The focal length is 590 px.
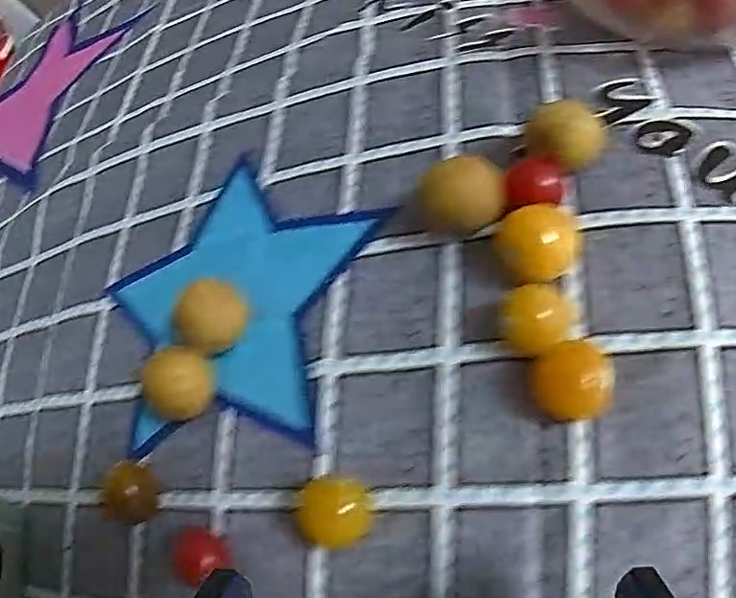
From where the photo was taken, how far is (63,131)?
13.58 inches

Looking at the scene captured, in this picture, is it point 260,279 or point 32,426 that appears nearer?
point 260,279

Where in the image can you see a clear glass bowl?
(677, 14)

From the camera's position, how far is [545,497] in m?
0.147

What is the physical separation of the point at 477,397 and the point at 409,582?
0.057m

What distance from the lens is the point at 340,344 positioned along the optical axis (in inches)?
7.55

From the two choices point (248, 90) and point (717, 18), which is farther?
point (248, 90)

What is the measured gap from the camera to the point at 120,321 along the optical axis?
24.1 cm

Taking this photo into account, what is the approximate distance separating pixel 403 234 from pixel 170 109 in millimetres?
173

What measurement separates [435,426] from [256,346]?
0.238 feet

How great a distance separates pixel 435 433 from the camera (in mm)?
167

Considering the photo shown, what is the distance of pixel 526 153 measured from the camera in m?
0.184

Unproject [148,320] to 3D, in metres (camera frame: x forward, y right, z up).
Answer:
(0.233, -0.091, -0.006)

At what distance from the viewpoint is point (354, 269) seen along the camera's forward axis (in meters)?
0.203

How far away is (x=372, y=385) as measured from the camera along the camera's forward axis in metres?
0.181

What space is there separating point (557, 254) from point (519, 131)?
0.064 metres

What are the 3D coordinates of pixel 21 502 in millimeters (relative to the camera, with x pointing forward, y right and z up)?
(225, -162, -83)
